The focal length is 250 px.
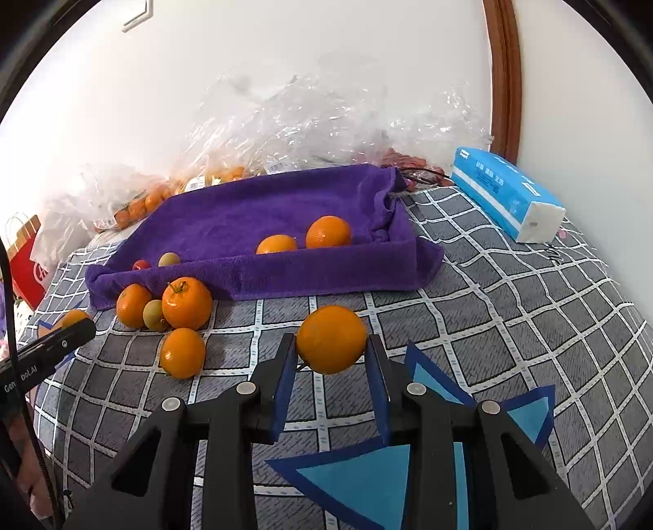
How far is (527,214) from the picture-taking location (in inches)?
7.53

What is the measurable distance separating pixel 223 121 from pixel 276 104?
0.098 m

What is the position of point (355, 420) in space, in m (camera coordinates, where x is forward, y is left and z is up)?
(0.119, -0.013, -0.077)

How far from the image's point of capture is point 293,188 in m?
0.336

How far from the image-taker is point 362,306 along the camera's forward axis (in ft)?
0.595

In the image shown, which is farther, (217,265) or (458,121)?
(458,121)

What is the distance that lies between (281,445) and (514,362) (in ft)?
0.485

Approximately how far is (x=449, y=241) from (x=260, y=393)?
0.756 feet

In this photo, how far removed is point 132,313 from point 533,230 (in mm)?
402

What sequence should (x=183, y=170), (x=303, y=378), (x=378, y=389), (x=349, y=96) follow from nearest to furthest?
(x=378, y=389), (x=303, y=378), (x=349, y=96), (x=183, y=170)

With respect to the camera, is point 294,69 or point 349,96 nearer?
point 349,96

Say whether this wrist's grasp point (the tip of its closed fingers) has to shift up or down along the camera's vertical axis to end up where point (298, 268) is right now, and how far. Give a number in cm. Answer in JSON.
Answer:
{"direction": "up", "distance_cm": 4.3}

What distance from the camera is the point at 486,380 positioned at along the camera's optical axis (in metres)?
0.122

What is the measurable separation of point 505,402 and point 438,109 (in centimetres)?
45.7

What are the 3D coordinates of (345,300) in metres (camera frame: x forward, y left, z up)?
(0.187, -0.010, -0.017)

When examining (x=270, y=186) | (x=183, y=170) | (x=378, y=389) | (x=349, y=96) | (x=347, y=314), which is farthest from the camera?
(x=183, y=170)

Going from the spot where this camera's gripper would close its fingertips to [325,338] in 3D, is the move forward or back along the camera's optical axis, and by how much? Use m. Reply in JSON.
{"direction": "back", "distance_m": 0.027}

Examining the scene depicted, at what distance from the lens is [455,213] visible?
0.865ft

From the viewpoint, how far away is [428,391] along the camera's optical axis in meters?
0.071

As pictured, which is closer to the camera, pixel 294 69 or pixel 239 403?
pixel 239 403

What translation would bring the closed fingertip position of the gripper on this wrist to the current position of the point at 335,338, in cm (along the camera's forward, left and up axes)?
(-2.7, -0.1, 1.1)

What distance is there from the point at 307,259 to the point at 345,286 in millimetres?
34

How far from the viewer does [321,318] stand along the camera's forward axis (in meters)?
0.109

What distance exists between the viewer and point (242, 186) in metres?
0.334

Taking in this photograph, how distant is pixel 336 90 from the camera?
0.259 m

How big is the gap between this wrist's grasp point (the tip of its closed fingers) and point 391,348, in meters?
0.044

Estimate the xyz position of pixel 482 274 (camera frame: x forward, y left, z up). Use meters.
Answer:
(0.188, -0.129, 0.003)
